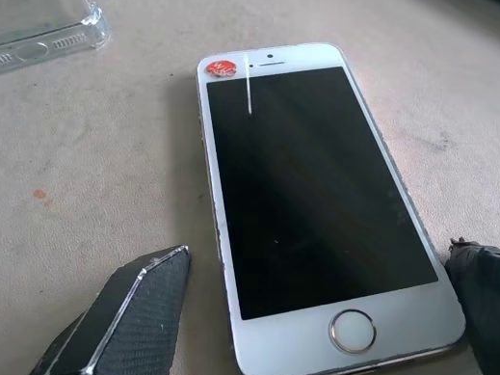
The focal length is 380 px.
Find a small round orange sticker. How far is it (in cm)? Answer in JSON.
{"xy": [222, 68], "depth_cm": 13.9}
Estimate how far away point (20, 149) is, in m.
0.129
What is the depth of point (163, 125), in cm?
13.4
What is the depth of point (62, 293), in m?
0.100
